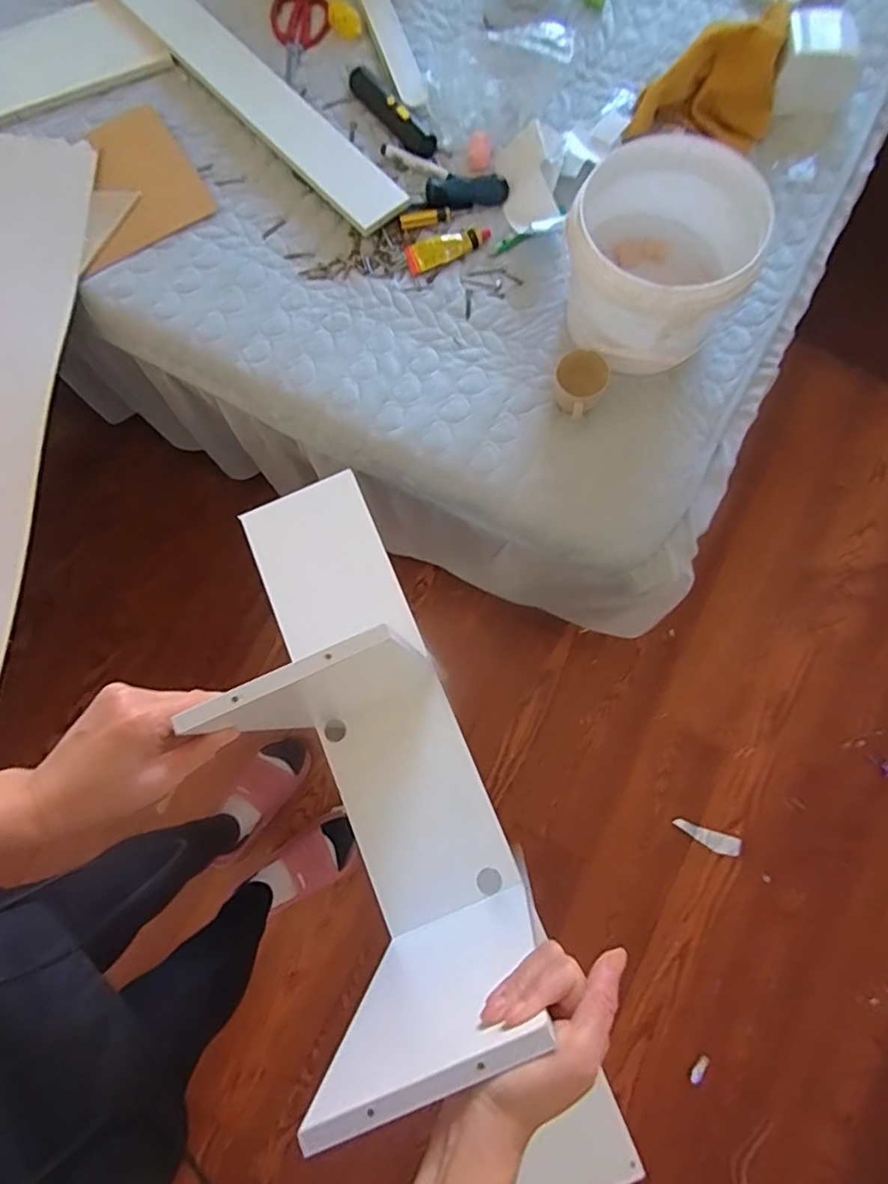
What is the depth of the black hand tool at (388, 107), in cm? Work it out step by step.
Opposite edges: (349, 73), (434, 156)
Real span across the view ~ 16.0 cm
Apparent span = sqrt((434 - 349)**2 + (156 - 73)**2) = 119 px
Focal length ~ 590 px
Distance from the camera = focal length * real span / apparent span = 590 * 16.0 / 119 = 79.3 cm
